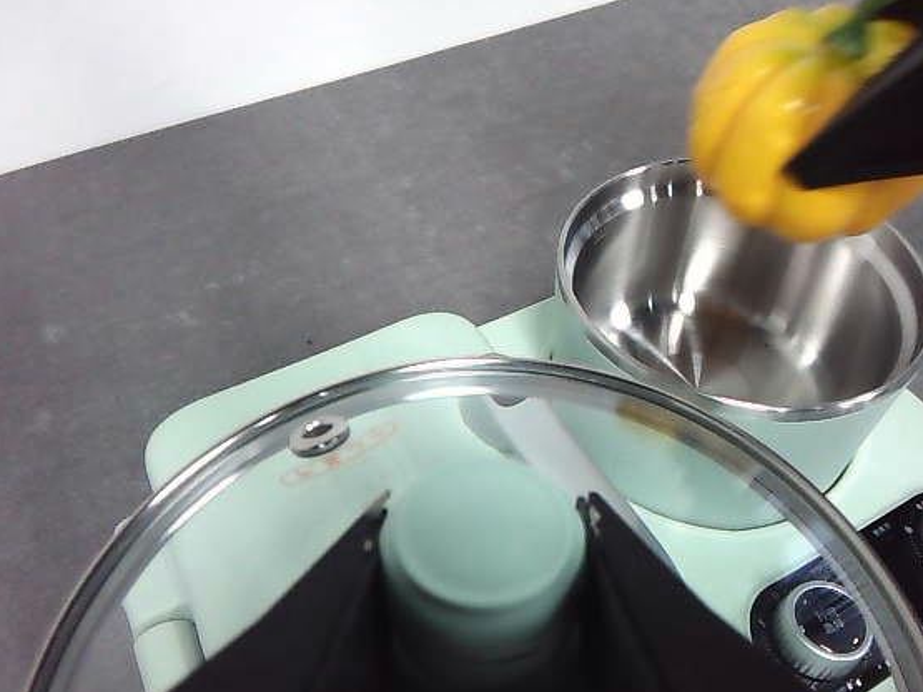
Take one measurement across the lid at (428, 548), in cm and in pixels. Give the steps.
Actual span ≈ 15.2 cm
Endpoints: (107, 548), (868, 548)
Span in pixels = 868 - 107 = 761 px
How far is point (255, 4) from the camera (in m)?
0.62
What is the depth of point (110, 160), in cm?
61.4
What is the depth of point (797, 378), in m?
0.39
